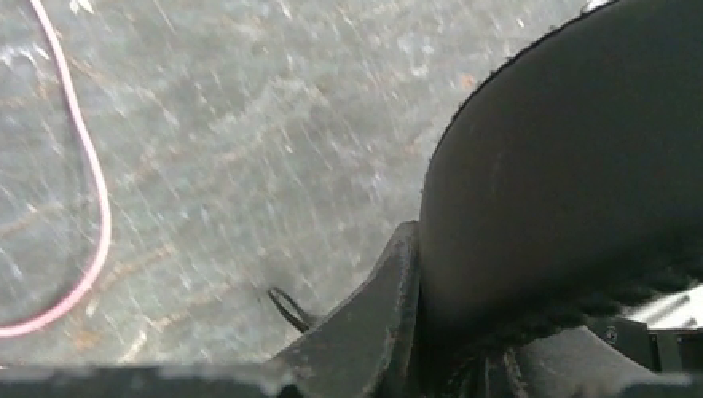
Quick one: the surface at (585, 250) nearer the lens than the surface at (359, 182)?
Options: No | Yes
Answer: Yes
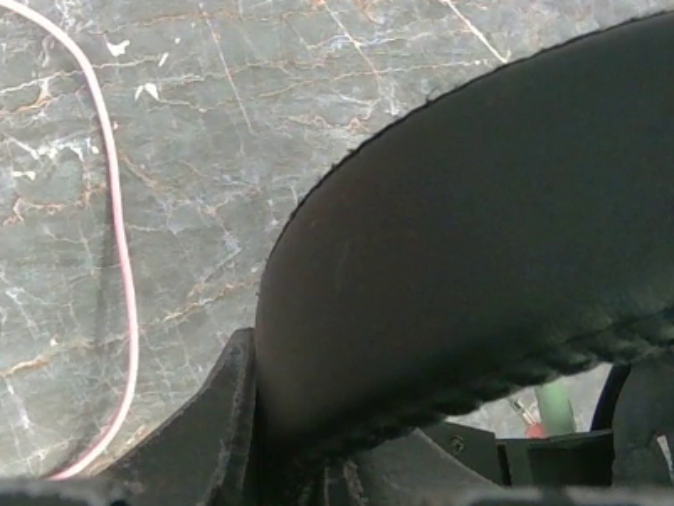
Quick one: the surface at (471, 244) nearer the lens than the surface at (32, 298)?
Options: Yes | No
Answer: Yes
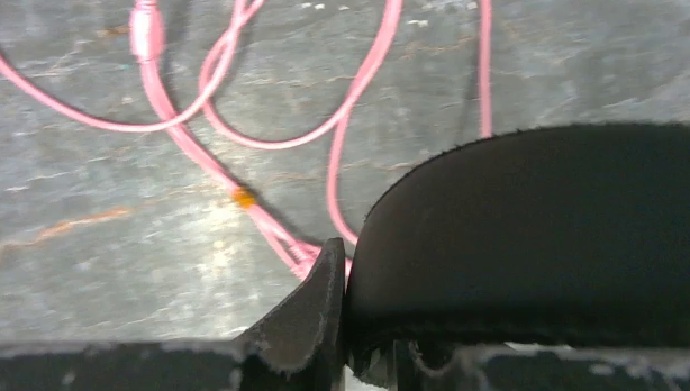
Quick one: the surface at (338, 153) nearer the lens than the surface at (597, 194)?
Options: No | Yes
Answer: No
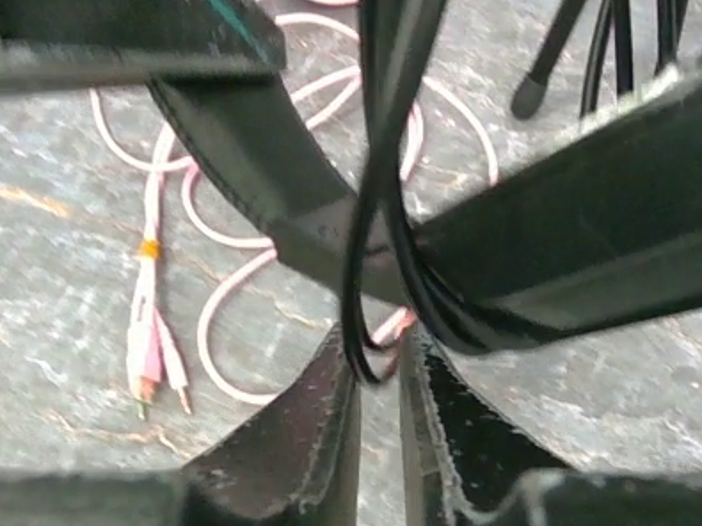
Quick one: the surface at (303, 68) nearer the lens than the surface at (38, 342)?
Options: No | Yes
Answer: No
